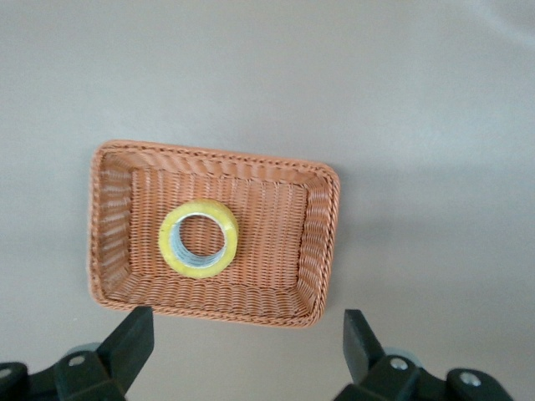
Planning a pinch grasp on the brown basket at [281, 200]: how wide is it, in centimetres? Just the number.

24.5

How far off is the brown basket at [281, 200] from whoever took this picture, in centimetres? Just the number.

51.2

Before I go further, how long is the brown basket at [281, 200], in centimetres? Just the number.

34.4

